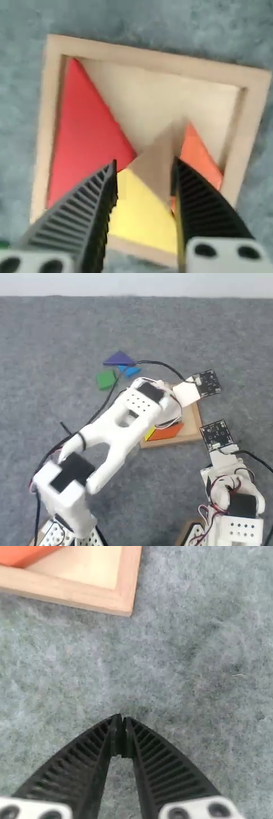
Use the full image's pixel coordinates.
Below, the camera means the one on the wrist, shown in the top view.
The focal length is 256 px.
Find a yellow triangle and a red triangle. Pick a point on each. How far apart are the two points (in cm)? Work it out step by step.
Yellow triangle: pixel (141, 208), depth ≈ 15.2 cm
Red triangle: pixel (85, 137), depth ≈ 15.1 cm
Offset in the image plane ≈ 5.4 cm
Depth offset = 15.2 − 15.1 = 0.1 cm
Straight-line distance = √(offset in the image plane² + depth offset²) = √(5.4² + 0.1²) = 5.4 cm
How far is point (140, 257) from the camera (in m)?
0.168
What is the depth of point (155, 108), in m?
0.147
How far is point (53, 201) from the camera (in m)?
0.164
